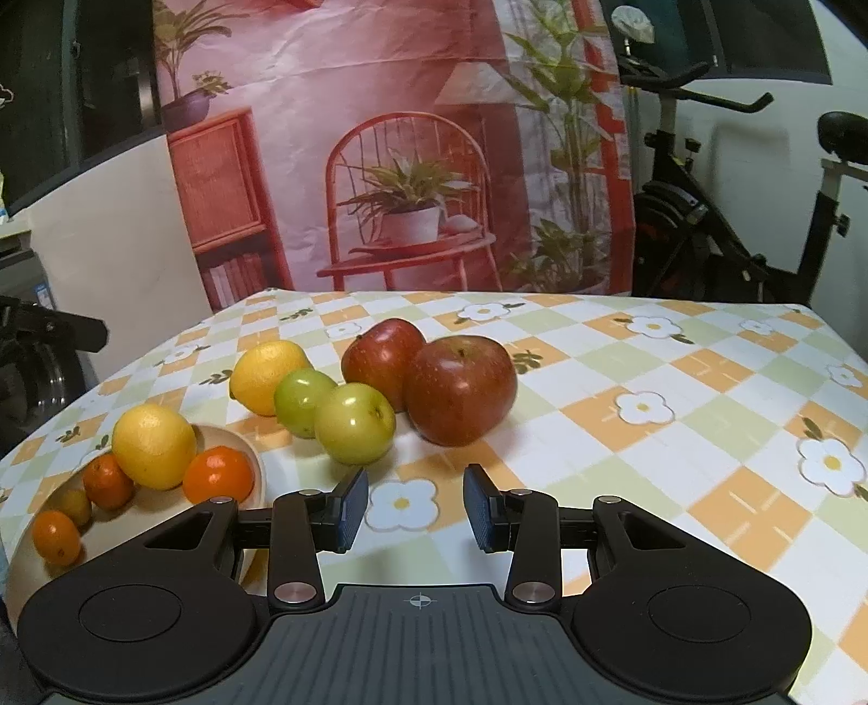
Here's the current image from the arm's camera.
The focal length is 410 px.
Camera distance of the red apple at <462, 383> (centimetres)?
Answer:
Somewhere near 20.7cm.
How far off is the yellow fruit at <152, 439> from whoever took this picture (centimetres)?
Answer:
I'd estimate 20.5cm.
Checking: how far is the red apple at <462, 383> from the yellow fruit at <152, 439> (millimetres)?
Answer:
About 186mm, straight-line.
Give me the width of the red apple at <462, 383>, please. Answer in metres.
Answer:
That'd be about 0.063m.
